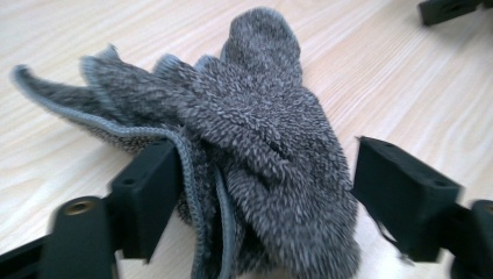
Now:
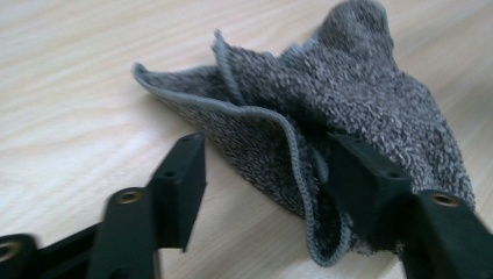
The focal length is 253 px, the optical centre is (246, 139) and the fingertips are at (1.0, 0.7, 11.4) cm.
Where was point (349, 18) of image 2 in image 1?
[243, 32]
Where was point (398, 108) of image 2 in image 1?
[278, 118]
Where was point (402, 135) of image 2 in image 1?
[283, 146]
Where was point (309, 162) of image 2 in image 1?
[208, 181]
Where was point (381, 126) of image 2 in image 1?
[255, 138]
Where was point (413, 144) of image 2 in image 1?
[295, 155]
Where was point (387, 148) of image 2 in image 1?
[260, 162]
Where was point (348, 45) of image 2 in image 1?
[245, 60]
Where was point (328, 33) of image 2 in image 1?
[230, 48]
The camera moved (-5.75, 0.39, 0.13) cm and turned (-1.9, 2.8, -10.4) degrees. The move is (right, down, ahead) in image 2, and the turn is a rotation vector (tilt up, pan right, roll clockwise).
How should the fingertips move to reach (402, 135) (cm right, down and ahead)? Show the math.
Same point in image 1: (283, 146)
Lens distortion: small
Without the rotation = (283, 146) rotated by (1.9, -2.8, 10.4) degrees = (269, 143)
Disparity in x = 269 - 402 = -133 px
Pixels from centre = 269 - 246 = 23 px
Depth = (focal length * move right - pixels from centre * move ahead) / disparity = (253 * (-5.75) - 23 * 0.13) / (-133) = (-1454.75 - 2.99) / (-133) = -1457.74 / (-133) = 11.0 cm
Right of the camera = (x - centre x) * depth / focal length = (402 - 246) * 11.0 / 253 = 6.8 cm
Down from the camera = (y - centre y) * depth / focal length = (135 - 139) * 11.0 / 253 = -0.2 cm
From the fingertips = (right, down, depth) - fingertips = (6.8, -0.2, 11.0) - (1.0, 0.7, 11.4) = (5.8, -0.9, -0.4) cm
If I closed now, would that point be between the fingertips? no
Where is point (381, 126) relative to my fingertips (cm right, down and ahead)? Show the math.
Same point in image 1: (255, 138)
Lens distortion: small
Without the rotation = (255, 138) rotated by (1.9, -2.8, 10.4) degrees = (243, 130)
Disparity in x = 243 - 381 = -138 px
Pixels from centre = 243 - 246 = -3 px
Depth = (focal length * move right - pixels from centre * move ahead) / disparity = (253 * (-5.75) - (-3) * 0.13) / (-138) = (-1454.75 - (-0.39)) / (-138) = -1454.36 / (-138) = 10.5 cm
Right of the camera = (x - centre x) * depth / focal length = (381 - 246) * 10.5 / 253 = 5.6 cm
Down from the camera = (y - centre y) * depth / focal length = (126 - 139) * 10.5 / 253 = -0.5 cm
From the fingertips = (right, down, depth) - fingertips = (5.6, -0.5, 10.5) - (1.0, 0.7, 11.4) = (4.6, -1.2, -0.9) cm
If I closed now, would that point be between the fingertips? maybe
